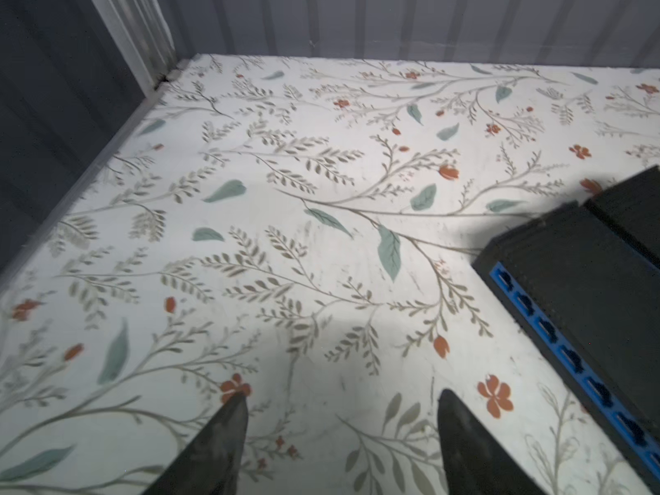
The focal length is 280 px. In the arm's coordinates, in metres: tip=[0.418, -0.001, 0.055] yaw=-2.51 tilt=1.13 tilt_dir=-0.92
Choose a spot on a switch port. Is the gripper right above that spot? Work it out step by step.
Switch port: pixel (548, 330)
Where the gripper would land: (342, 427)
Gap right in the image: about 0.101 m
Gap up in the image: about 0.035 m
Image right, in the arm's axes = (cos(yaw), sin(yaw)) = (cos(-2.51), sin(-2.51)) = (-0.807, -0.590)
Image up, in the arm's axes = (-sin(yaw), cos(yaw)) = (0.590, -0.807)
Move = gap right * image right + gap up * image up = 0.101 * (-0.807, -0.590) + 0.035 * (0.590, -0.807) = (-0.061, -0.088) m
Goal = tip + move = (0.418, -0.001) + (-0.061, -0.088) = (0.357, -0.089) m
Distance to move = sqrt((-0.061)^2 + (-0.088)^2) = 0.107 m
Lined up (within 0.02 m)? 0.107 >= 0.02, so no
